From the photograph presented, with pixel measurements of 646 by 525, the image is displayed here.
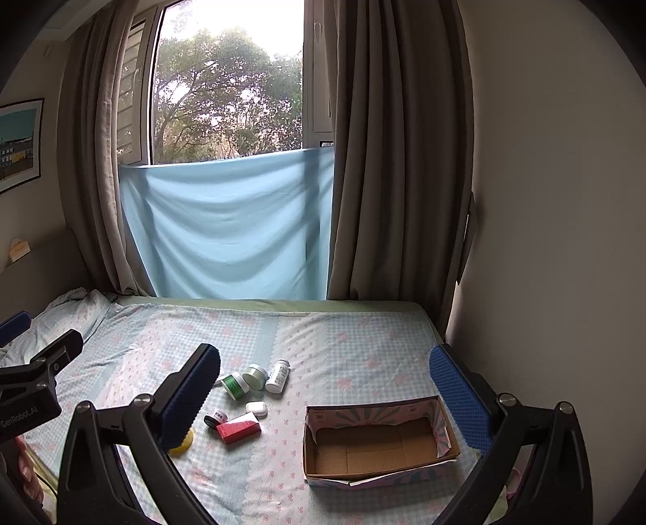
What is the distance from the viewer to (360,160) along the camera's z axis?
812 mm

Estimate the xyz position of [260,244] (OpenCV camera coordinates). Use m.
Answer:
(-0.307, -0.155, 1.185)

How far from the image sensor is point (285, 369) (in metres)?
0.690

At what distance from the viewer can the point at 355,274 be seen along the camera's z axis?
1.033 meters

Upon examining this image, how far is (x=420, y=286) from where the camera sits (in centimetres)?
106.6

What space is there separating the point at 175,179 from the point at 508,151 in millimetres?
1432

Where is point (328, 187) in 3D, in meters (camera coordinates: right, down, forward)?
(0.021, -0.398, 1.062)

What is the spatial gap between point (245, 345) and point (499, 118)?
118.4 centimetres

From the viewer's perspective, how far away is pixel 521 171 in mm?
512

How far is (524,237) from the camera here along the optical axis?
54.5cm

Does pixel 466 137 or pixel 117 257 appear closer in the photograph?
pixel 466 137

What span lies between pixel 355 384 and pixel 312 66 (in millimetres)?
1260

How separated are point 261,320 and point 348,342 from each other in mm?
345

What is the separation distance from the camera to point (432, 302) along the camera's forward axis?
3.377 ft

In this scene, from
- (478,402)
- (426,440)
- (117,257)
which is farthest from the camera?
(117,257)

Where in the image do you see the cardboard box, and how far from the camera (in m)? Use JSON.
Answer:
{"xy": [380, 440], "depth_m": 0.494}

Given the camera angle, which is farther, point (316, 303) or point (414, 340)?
point (316, 303)

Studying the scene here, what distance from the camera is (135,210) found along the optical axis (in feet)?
3.529
